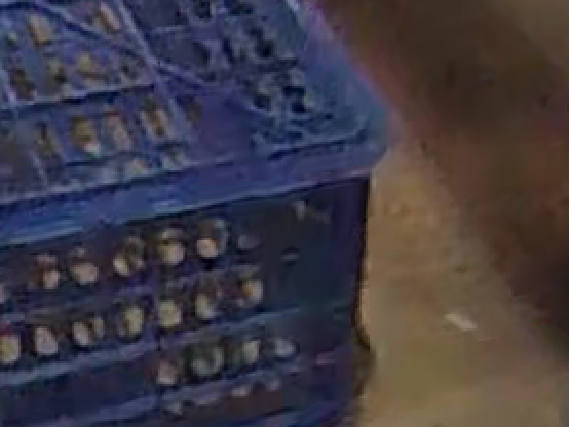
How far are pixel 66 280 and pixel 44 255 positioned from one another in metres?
0.021

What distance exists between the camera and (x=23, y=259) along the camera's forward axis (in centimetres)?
58.0

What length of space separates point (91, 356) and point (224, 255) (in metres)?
0.081

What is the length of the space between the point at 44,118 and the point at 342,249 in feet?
0.501

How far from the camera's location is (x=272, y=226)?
0.621 meters

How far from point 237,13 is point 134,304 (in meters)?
0.161

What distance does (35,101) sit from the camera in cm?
65.7

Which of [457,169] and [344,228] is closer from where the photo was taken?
[344,228]

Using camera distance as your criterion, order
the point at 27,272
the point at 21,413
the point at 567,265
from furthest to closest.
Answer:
the point at 567,265 → the point at 21,413 → the point at 27,272

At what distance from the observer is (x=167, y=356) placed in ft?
2.161

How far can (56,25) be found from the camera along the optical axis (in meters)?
0.695

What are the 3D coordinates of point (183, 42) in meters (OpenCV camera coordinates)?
(-0.050, -0.085, 0.685)

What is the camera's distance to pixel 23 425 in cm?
65.4

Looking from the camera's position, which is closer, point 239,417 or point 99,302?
point 99,302

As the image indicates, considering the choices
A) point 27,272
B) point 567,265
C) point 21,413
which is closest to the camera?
point 27,272

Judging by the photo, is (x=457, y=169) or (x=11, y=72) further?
(x=457, y=169)

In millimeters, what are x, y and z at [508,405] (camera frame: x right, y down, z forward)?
(120, 104, 757)

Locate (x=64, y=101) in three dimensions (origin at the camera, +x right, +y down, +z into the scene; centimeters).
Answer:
(-10.5, -5.3, 65.6)

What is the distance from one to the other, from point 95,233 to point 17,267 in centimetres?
3.6

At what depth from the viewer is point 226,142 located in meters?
0.626

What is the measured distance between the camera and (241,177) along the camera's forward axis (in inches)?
23.82

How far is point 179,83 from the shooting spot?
26.14 inches

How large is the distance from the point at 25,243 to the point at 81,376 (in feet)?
0.323
